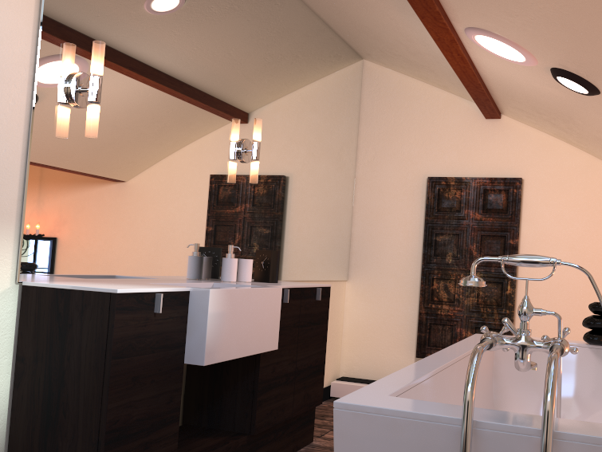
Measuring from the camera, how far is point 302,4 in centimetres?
425

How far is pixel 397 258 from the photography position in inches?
200

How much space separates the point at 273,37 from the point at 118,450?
2473 mm

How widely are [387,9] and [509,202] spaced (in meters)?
1.82

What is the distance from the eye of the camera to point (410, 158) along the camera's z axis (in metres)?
5.12

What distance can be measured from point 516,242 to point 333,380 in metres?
1.62

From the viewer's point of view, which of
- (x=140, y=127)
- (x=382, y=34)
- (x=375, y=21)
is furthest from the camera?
(x=382, y=34)

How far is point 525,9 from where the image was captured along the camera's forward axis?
2.51 meters

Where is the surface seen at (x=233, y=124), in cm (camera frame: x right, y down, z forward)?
(-33, -50, 349)

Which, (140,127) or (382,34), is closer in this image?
(140,127)

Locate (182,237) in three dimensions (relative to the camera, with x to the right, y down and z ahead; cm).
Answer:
(-52, 5, 310)

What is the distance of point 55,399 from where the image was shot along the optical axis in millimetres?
2179

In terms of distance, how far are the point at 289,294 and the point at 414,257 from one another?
1.93 meters

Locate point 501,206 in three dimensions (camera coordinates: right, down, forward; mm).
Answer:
(1359, -135, 4769)

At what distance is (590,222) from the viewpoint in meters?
4.61

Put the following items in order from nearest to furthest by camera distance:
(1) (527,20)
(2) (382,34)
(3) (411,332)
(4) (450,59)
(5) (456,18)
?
(1) (527,20) → (5) (456,18) → (4) (450,59) → (2) (382,34) → (3) (411,332)

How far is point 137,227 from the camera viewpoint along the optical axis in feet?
9.19

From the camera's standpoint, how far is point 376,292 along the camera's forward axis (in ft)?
16.8

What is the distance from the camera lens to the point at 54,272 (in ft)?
7.83

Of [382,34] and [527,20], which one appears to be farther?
[382,34]

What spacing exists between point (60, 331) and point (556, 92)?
2581mm

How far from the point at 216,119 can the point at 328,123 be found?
1501 mm

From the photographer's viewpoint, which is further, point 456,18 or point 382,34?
point 382,34
